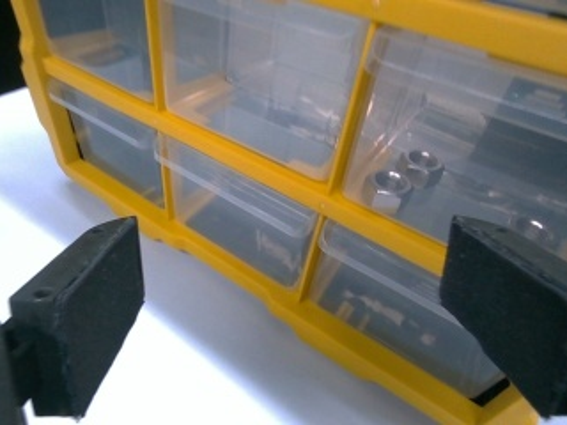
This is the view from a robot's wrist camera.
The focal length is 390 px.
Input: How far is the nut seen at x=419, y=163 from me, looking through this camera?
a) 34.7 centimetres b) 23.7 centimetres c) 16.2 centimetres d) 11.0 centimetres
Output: c
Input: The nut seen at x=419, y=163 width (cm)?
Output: 1.9 centimetres
